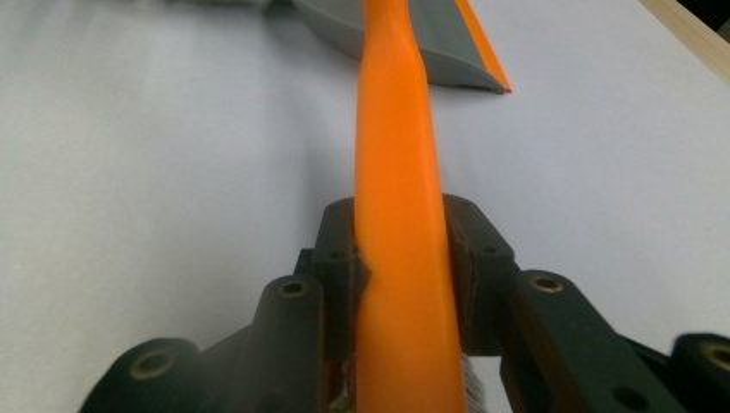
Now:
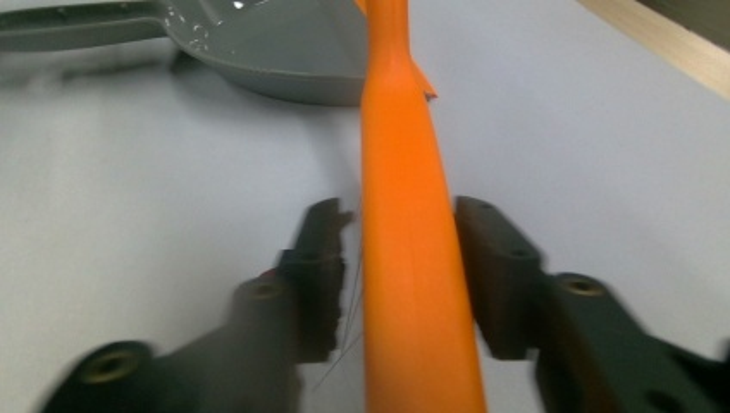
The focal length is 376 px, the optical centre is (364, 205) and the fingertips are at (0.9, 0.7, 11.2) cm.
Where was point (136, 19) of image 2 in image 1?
out of view
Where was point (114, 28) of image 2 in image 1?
out of view
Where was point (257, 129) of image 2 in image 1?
[332, 83]
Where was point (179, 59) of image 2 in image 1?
[274, 3]
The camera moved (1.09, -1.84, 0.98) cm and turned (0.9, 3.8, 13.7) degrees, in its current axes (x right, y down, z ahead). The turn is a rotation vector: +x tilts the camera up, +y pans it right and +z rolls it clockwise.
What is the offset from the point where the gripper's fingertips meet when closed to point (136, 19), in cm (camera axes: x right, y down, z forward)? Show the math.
Match in image 1: out of view, so can't triangulate
Estimated depth ≈ 21.9 cm
Right of the camera ≈ -13.4 cm
Down from the camera ≈ -11.0 cm
From the fingertips = (right, down, depth) − fingertips = (-13.4, -11.0, 21.9) − (0.9, 0.7, 11.2) = (-14.3, -11.7, 10.7) cm
Would closing now pinch that exact spot? no
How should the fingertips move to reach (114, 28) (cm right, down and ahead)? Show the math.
Match in image 1: out of view, so can't triangulate
Estimated depth ≈ 21.6 cm
Right of the camera ≈ -14.5 cm
Down from the camera ≈ -10.3 cm
From the fingertips = (right, down, depth) − fingertips = (-14.5, -10.3, 21.6) − (0.9, 0.7, 11.2) = (-15.4, -11.0, 10.4) cm
Would closing now pinch that exact spot? no
